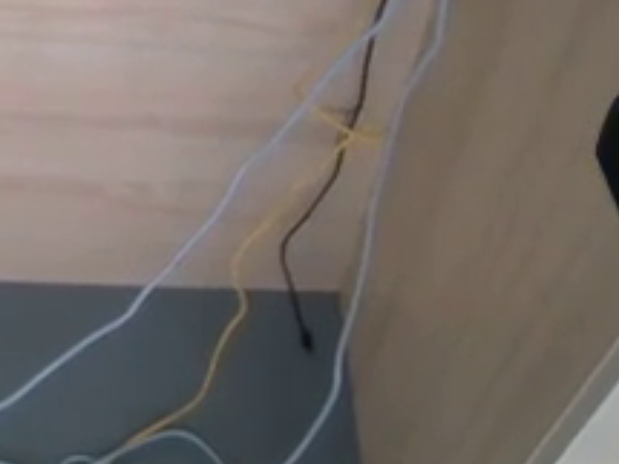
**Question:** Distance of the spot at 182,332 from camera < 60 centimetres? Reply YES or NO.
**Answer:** NO

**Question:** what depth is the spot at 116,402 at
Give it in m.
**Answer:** 1.236

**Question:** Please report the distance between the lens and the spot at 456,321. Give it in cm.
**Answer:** 93.9

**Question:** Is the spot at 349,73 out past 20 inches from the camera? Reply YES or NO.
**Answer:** YES

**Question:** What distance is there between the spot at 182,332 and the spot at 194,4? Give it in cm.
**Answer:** 54.1

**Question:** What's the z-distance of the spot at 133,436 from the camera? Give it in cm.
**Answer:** 121.6

